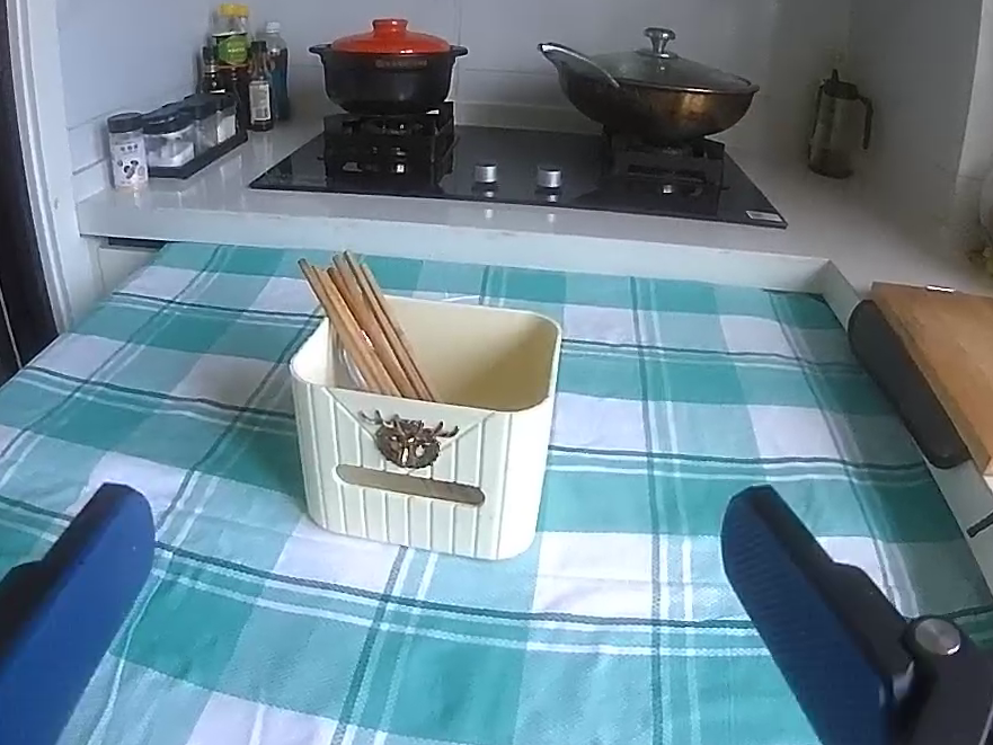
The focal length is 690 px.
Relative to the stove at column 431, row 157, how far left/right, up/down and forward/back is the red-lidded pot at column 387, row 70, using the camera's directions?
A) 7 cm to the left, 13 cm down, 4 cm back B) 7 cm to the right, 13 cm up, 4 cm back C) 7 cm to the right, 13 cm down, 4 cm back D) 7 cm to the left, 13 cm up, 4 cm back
D) 7 cm to the left, 13 cm up, 4 cm back
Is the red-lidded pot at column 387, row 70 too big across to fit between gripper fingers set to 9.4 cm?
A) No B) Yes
B) Yes
